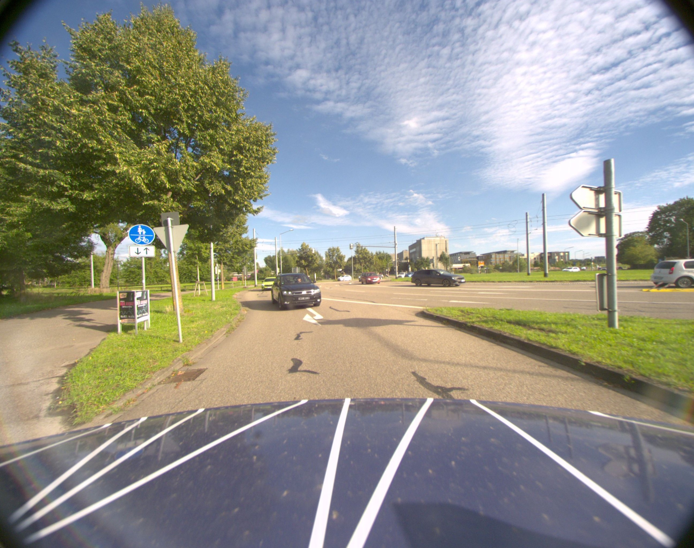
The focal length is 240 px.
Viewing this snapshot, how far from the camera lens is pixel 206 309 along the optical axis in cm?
1244

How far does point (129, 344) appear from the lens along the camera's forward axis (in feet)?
20.3

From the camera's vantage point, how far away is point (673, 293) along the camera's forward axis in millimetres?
11118

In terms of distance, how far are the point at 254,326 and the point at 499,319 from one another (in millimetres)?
7502

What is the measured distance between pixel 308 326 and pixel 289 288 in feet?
12.6

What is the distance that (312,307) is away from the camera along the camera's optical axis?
39.1 ft

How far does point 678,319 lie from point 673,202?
105 m

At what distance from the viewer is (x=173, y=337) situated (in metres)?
6.70

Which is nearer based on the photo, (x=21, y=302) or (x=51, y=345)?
(x=51, y=345)

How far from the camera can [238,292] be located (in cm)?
2403

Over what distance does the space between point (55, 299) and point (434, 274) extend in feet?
90.2

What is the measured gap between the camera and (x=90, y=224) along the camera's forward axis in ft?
25.9

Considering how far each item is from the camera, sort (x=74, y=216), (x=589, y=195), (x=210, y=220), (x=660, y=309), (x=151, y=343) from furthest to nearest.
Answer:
(x=210, y=220), (x=660, y=309), (x=74, y=216), (x=151, y=343), (x=589, y=195)

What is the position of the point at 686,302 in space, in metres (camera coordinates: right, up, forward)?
(12.38, -0.95, 8.93)

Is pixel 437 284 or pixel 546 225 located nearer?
pixel 437 284

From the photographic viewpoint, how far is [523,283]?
18.7 metres

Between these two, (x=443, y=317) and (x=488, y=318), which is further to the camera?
(x=443, y=317)

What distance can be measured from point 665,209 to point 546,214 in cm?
8387

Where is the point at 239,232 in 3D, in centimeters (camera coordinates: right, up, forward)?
(-1133, 456, 2539)

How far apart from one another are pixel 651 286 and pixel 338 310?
58.2 ft

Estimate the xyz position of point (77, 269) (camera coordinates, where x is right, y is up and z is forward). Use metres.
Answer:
(-18.56, 0.47, 16.72)

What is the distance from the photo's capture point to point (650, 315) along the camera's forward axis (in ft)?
24.2

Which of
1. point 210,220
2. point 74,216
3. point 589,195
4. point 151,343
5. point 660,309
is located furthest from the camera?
point 210,220
